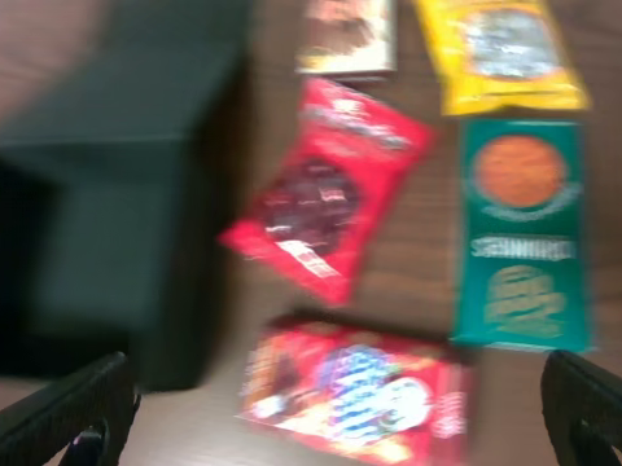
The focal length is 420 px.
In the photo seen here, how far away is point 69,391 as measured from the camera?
0.08 metres

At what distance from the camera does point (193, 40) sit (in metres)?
0.45

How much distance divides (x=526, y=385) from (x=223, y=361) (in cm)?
22.5

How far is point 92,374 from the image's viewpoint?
83mm

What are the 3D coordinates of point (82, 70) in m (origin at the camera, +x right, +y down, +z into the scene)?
(-0.243, -0.173, 0.457)

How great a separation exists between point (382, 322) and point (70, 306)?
0.28 m

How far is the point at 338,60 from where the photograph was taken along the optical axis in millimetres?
369

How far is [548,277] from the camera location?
0.26 m

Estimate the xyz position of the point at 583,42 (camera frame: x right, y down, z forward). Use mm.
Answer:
(235, -165, 347)

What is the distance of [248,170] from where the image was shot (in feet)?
1.27

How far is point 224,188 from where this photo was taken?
0.37 metres

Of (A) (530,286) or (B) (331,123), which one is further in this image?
(B) (331,123)

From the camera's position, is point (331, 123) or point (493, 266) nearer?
point (493, 266)

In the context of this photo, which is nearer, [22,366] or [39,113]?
[22,366]

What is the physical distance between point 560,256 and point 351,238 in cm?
14.0

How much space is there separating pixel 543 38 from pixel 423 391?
287mm

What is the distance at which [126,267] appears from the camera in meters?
0.38
